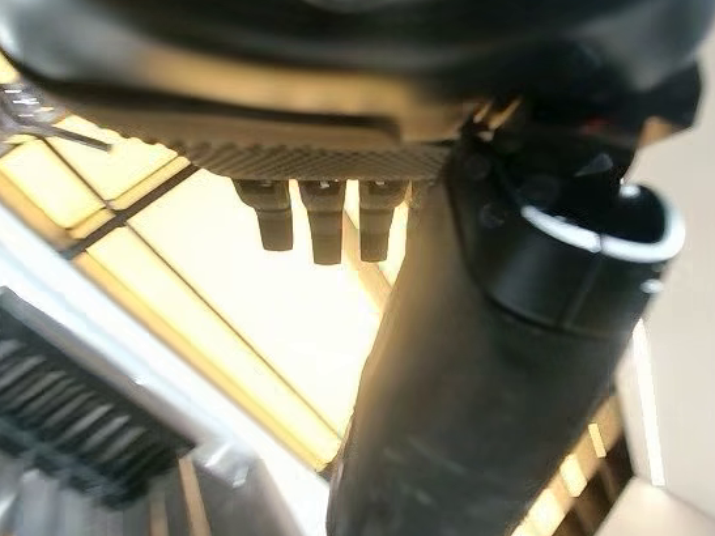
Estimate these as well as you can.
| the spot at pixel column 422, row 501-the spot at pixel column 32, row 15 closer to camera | The spot at pixel column 32, row 15. |
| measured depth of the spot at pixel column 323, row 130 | 6.7 cm. |
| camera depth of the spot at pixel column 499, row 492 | 6.4 cm. |
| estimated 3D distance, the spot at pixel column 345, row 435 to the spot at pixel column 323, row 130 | 5.9 cm. |
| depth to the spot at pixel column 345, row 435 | 8.1 cm. |
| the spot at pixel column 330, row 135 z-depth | 6.8 cm. |
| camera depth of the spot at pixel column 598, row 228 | 5.3 cm. |
